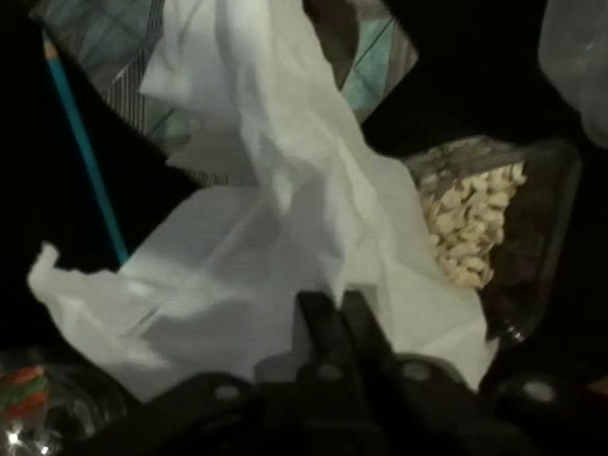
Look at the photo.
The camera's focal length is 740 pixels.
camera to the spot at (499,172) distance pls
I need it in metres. 0.564 meters
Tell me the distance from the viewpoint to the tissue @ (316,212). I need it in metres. 0.167 meters
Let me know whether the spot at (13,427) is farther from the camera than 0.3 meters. Yes
